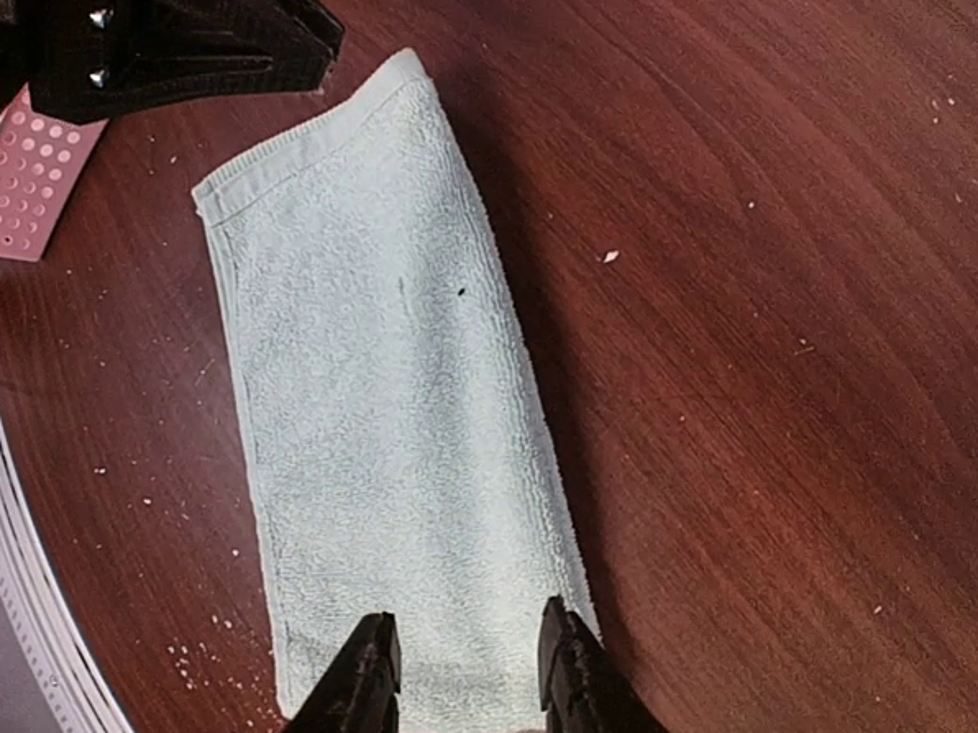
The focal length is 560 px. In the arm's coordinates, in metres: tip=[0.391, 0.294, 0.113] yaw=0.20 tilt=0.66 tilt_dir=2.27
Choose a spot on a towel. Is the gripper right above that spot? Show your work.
Towel: at (407, 487)
Where the gripper would land: (560, 548)
Offset right in the image ≈ -0.055 m
Offset up in the image ≈ 0.019 m
Image right, in the arm's axes = (cos(yaw), sin(yaw)) = (cos(0.20), sin(0.20)) = (0.980, 0.199)
Image up, in the arm's axes = (-sin(yaw), cos(yaw)) = (-0.199, 0.980)
Move = offset right × image right + offset up × image up = -0.055 × (0.980, 0.199) + 0.019 × (-0.199, 0.980) = (-0.058, 0.008) m
Target = tip + move = (0.391, 0.294) + (-0.058, 0.008) = (0.333, 0.302) m
Length of the move = √((-0.058)² + 0.008²) = 0.059 m
Lined up (within 0.02 m)? 0.059 ≥ 0.02, so no
